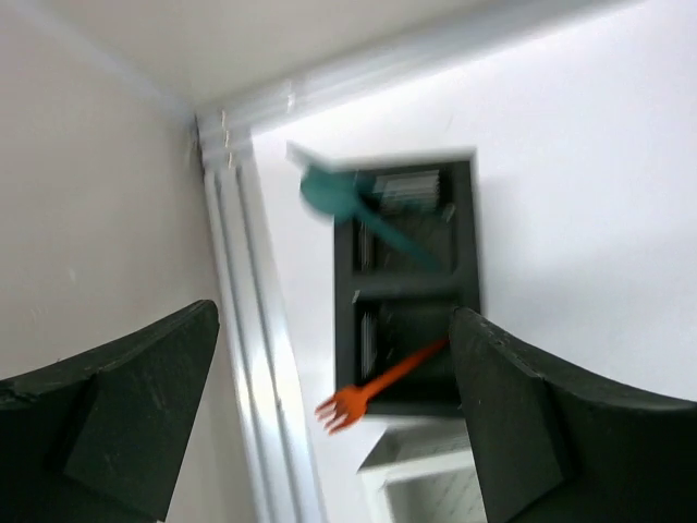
- The spot at pixel x=33, y=364 or the spot at pixel x=225, y=244, farther from camera? Reply in plain English.
- It would be the spot at pixel x=225, y=244.
- At what distance from the camera does the spot at pixel x=131, y=204 appear? Reply in plain English.
- I'd say 42.8cm.
- What is the distance between the spot at pixel x=235, y=478 and the spot at pixel x=272, y=33, measured point to point? Reply in plain English.
- Around 48.6cm, point to point.
